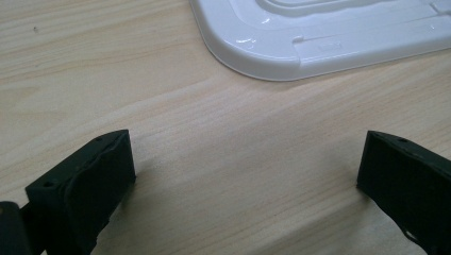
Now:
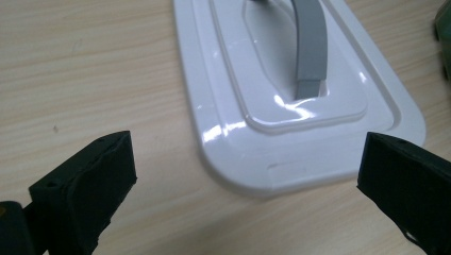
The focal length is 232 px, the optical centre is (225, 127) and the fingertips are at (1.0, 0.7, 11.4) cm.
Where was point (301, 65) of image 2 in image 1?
out of view
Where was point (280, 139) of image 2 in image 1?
[304, 19]
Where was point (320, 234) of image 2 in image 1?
[367, 119]
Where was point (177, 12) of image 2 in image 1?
out of view
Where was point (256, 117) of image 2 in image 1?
out of view
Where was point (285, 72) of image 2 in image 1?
out of view
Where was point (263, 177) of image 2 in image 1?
[288, 50]
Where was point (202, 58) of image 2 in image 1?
out of view
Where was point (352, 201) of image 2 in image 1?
[404, 84]
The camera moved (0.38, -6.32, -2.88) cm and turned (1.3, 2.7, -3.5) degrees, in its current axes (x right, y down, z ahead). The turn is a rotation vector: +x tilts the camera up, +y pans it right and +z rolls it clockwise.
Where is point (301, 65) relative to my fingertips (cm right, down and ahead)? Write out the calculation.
Match in image 1: out of view, so can't triangulate
Depth ~ 16.2 cm
Right of the camera = (x - centre x) * depth / focal length = (301 - 225) * 16.2 / 232 = 5.3 cm
Down from the camera = (y - centre y) * depth / focal length = (65 - 127) * 16.2 / 232 = -4.3 cm
From the fingertips = (right, down, depth) - fingertips = (5.3, -4.3, 16.2) - (1.0, 0.7, 11.4) = (4.3, -5.0, 4.8) cm
If I closed now, would that point be between the fingertips? no
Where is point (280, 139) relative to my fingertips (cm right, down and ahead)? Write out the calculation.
Match in image 1: (304, 19)
Lens distortion: small
With the camera's turn undone = (304, 19) rotated by (-1.3, -2.7, 3.5) degrees = (297, 31)
Parallax in y = 31 - 139 = -108 px
Pixels from centre = 31 - 127 = -96 px
Depth = (focal length * move down - pixels from centre * move ahead) / parallax = (232 * (-6.32) - (-96) * (-2.88)) / (-108) = (-1466.24 - 276.48) / (-108) = -1742.72 / (-108) = 16.1 cm
Right of the camera = (x - centre x) * depth / focal length = (280 - 225) * 16.1 / 232 = 3.8 cm
Down from the camera = (y - centre y) * depth / focal length = (139 - 127) * 16.1 / 232 = 0.8 cm
From the fingertips = (right, down, depth) - fingertips = (3.8, 0.8, 16.1) - (1.0, 0.7, 11.4) = (2.8, 0.1, 4.7) cm
If I closed now, would that point be between the fingertips? no
